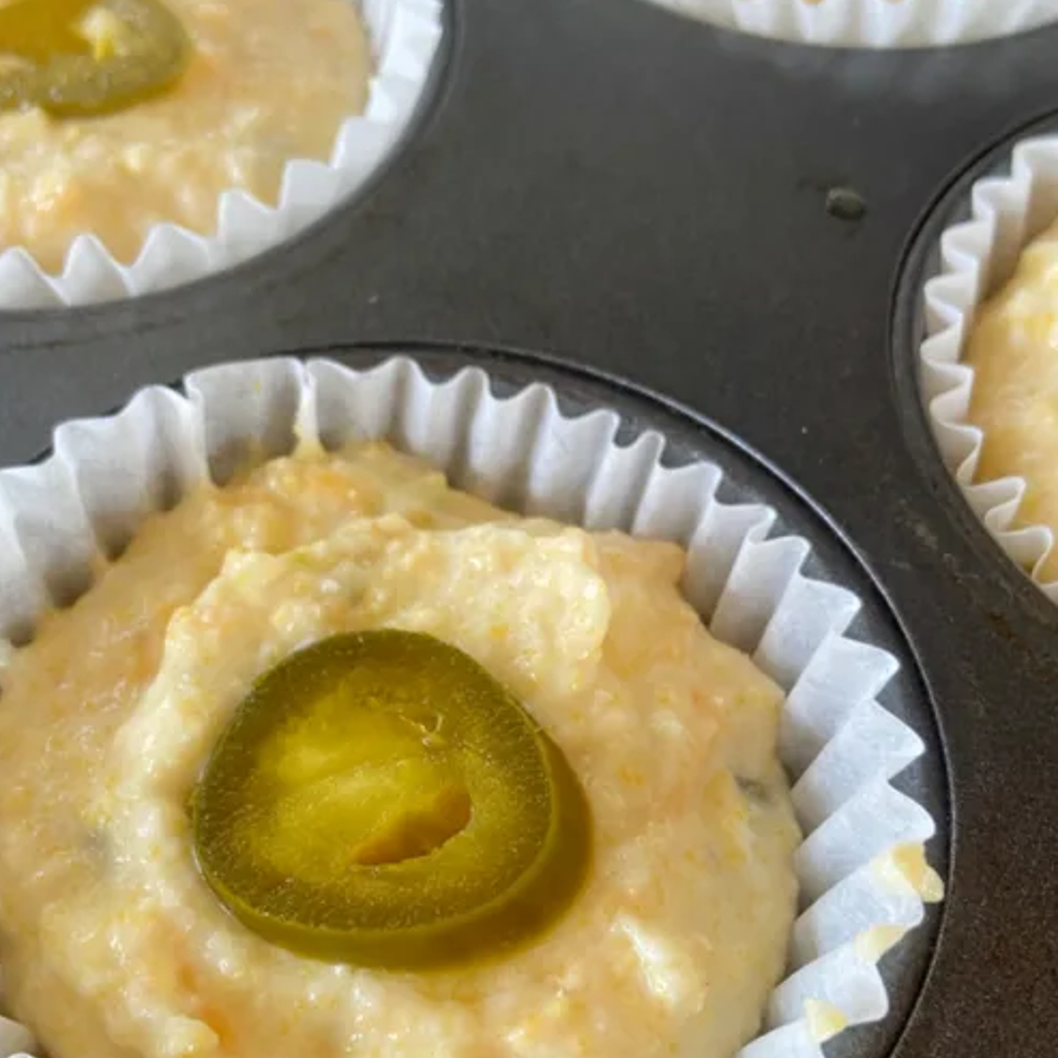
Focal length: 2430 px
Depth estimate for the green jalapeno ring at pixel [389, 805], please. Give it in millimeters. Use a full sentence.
Along the camera's viewing axis, the green jalapeno ring at pixel [389, 805] is 148 millimeters out.
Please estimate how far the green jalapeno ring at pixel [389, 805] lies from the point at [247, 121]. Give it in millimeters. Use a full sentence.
The segment joining the green jalapeno ring at pixel [389, 805] and the point at [247, 121] has a length of 70 millimeters.
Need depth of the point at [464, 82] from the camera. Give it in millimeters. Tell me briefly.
The depth of the point at [464, 82] is 189 millimeters.
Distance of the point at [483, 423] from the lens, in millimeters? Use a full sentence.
In this image, the depth of the point at [483, 423] is roughly 172 millimeters.
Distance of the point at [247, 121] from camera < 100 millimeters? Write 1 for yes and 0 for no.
0
